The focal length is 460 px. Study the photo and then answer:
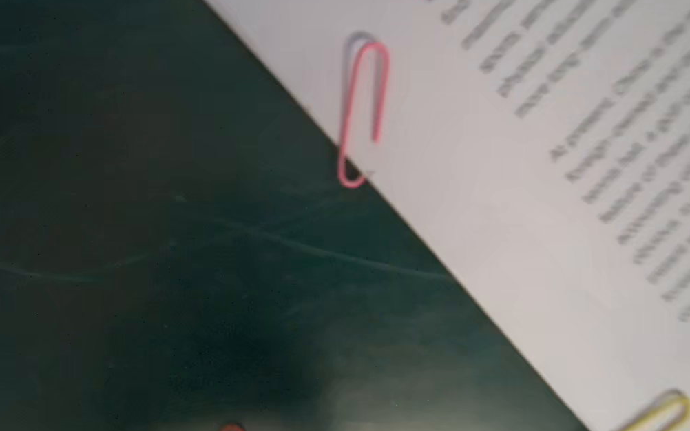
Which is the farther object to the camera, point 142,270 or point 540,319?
point 540,319

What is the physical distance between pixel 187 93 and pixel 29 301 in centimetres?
5.7

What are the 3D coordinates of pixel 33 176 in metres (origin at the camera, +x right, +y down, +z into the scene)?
(-0.069, -0.008, 0.092)

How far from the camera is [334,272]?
0.11 metres

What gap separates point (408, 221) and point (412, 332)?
0.03 meters

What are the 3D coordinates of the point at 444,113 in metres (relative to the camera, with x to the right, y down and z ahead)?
(0.021, -0.020, 0.114)

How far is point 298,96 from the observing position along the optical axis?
4.16 inches

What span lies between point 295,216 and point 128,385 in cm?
5.5

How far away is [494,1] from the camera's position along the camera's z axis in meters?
0.12

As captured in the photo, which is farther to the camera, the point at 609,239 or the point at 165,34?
the point at 609,239

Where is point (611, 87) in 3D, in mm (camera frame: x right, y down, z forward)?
(58, -26, 123)

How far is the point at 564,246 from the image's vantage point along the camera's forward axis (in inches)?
4.85

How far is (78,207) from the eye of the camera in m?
0.10

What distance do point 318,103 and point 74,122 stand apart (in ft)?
0.18

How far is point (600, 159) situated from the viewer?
12.4 centimetres

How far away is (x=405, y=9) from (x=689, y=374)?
0.11m

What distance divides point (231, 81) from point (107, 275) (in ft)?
0.16

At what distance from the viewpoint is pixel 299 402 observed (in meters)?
0.11

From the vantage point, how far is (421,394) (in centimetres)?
11.8

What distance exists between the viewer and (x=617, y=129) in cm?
12.4

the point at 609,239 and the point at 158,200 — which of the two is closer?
the point at 158,200
